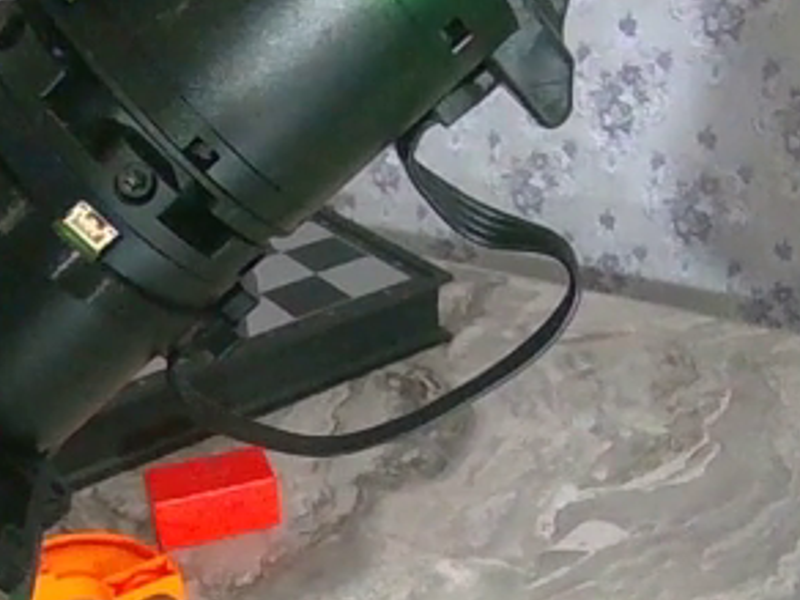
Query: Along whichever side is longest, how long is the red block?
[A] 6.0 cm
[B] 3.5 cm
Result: [A] 6.0 cm
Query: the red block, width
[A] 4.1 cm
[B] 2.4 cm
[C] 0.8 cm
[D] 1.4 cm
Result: [A] 4.1 cm
